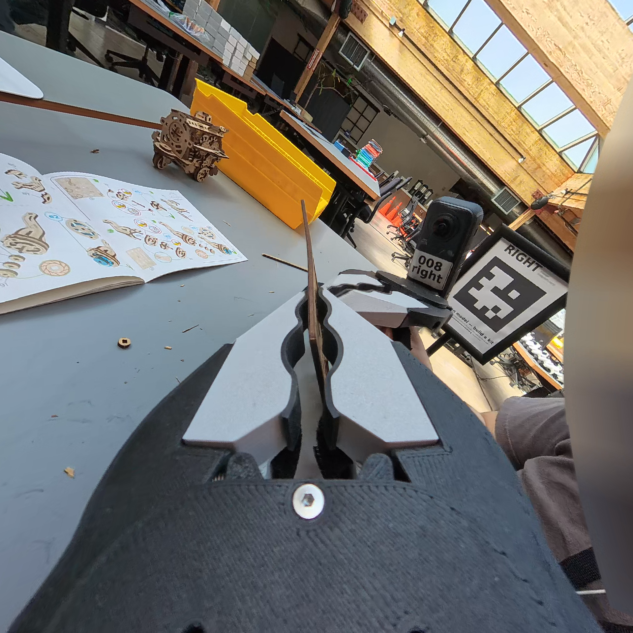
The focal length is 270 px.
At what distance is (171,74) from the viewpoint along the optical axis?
8.148 feet

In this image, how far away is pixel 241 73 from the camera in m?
2.797

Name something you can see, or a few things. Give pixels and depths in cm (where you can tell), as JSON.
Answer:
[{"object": "thin stick", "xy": [284, 262], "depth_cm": 42.8}, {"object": "small wooden ring", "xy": [124, 342]}, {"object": "thin plywood parts sheet", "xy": [310, 260], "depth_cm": 14.8}, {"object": "yellow bin", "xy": [267, 161], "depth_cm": 49.4}, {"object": "grey table", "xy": [205, 342], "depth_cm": 23.2}, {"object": "open instruction booklet", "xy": [103, 233], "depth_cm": 23.9}]

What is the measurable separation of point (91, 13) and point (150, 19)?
0.876 metres

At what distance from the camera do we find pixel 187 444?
6.4 cm

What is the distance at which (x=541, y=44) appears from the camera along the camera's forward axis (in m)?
2.965

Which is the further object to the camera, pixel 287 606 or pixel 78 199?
pixel 78 199

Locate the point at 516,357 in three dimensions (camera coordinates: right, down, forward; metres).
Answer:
(2.812, 0.574, 3.741)

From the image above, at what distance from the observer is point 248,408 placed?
2.85 inches

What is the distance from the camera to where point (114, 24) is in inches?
150.94

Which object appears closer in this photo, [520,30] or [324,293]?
[324,293]

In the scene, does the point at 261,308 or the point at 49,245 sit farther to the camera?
the point at 261,308

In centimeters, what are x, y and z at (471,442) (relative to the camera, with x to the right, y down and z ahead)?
(3.7, 3.0, 6.4)

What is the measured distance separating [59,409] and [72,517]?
5.4 centimetres

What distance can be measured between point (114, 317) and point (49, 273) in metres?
0.045

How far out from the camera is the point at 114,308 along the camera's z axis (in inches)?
7.96

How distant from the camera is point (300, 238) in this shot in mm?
546

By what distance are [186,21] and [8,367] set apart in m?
3.014
